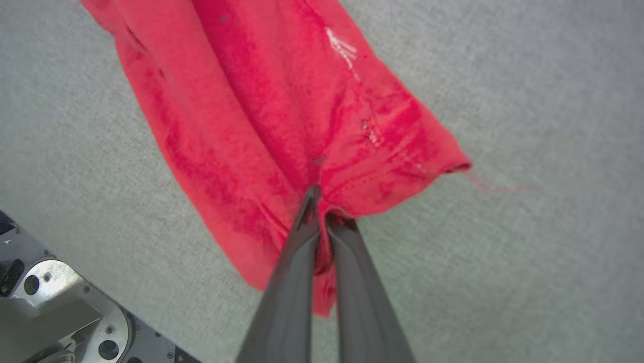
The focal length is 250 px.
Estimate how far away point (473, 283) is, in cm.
12.5
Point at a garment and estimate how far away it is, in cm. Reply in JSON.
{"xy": [280, 111], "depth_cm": 12.5}
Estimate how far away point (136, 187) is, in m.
0.128
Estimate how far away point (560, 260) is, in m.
0.126
